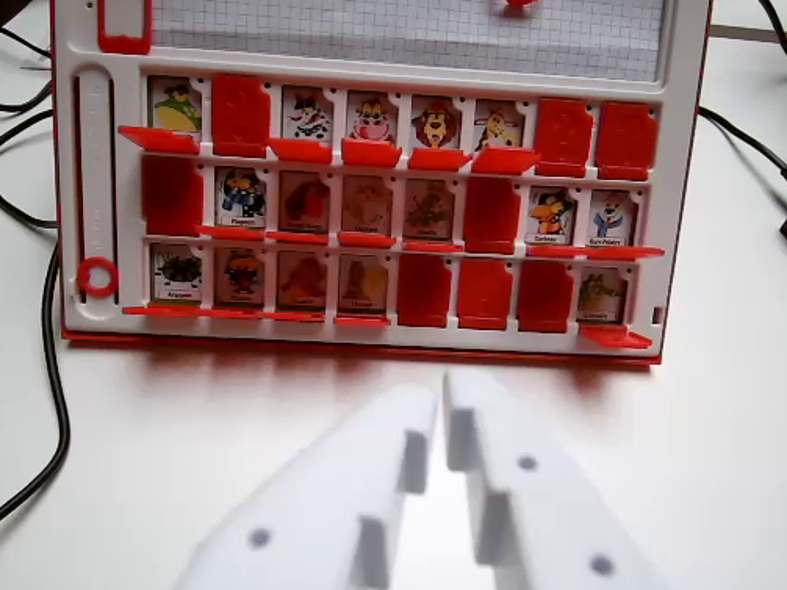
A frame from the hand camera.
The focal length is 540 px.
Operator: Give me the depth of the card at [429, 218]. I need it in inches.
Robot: Estimated at 10.8 inches.
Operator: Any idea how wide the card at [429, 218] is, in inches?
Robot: Maybe 0.9 inches.
